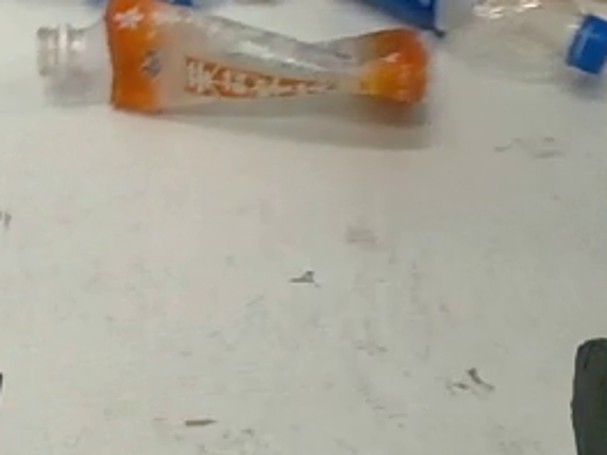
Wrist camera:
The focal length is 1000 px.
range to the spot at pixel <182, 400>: 44 cm.
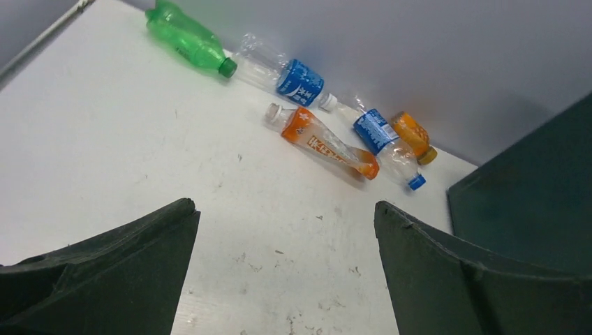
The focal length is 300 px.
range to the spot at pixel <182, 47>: 49 cm.
